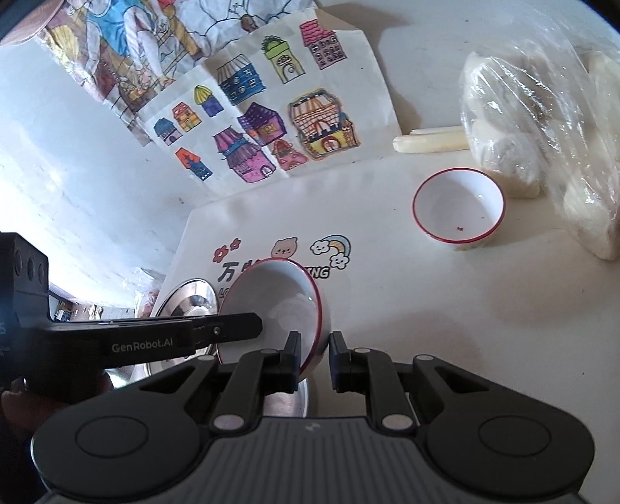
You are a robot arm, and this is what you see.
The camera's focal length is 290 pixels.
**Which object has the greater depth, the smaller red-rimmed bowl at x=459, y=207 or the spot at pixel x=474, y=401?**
the smaller red-rimmed bowl at x=459, y=207

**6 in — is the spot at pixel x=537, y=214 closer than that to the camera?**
no

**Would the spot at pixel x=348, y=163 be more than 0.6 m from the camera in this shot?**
no

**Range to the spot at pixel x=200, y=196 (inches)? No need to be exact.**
around 21 in

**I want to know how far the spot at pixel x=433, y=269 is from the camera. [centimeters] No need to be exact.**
around 25 cm

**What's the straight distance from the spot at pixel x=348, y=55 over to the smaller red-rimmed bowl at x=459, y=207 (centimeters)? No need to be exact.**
around 21 cm

